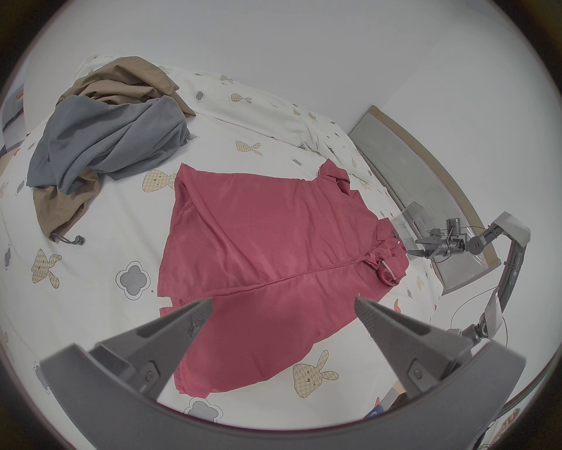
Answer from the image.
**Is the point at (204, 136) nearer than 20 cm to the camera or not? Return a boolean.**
False

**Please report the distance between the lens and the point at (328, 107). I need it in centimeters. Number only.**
94.6

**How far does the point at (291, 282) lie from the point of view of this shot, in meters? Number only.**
0.225

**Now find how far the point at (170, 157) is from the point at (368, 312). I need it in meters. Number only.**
0.393

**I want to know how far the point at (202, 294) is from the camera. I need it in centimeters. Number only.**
16.6

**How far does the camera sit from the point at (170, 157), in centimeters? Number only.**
26.3

